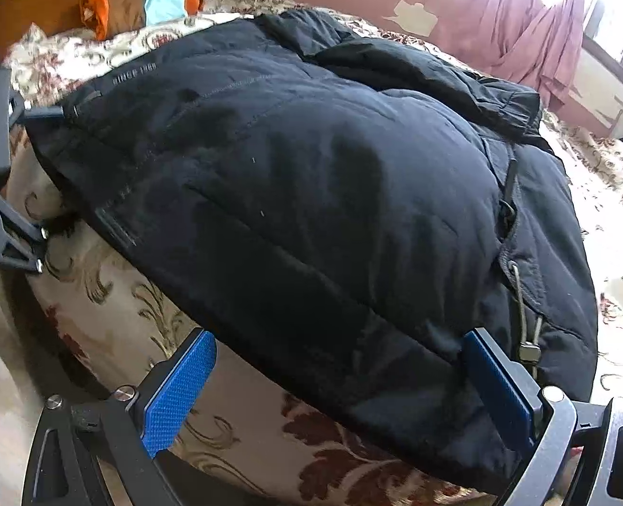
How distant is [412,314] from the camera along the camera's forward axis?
0.364ft

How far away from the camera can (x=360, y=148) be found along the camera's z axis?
0.126 meters

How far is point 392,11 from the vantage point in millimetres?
1017

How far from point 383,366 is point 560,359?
0.099 meters

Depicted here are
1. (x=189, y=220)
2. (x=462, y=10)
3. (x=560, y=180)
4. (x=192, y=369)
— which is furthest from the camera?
(x=462, y=10)

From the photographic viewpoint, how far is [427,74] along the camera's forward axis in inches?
11.23

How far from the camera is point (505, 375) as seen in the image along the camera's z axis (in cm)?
7.4

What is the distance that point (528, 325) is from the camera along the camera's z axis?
11.3cm

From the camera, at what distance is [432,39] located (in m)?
1.027

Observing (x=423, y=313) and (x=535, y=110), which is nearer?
(x=423, y=313)

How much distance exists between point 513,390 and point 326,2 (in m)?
1.700

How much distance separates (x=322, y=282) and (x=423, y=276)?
41 mm

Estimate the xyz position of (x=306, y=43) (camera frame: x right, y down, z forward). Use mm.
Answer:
(-14, -297, 343)

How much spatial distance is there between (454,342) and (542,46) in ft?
4.771

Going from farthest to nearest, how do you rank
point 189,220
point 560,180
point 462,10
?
point 462,10, point 560,180, point 189,220

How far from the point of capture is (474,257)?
123 millimetres

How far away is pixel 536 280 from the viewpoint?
0.128 metres

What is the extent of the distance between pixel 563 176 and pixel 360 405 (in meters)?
0.292

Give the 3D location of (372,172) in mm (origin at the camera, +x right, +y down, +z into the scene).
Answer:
(26, -35, 122)

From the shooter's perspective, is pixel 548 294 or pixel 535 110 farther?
pixel 535 110

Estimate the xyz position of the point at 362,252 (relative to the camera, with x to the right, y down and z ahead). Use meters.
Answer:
(0.020, 0.000, 0.115)

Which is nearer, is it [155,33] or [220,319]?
[220,319]

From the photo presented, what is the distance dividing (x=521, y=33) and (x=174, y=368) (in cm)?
152.4
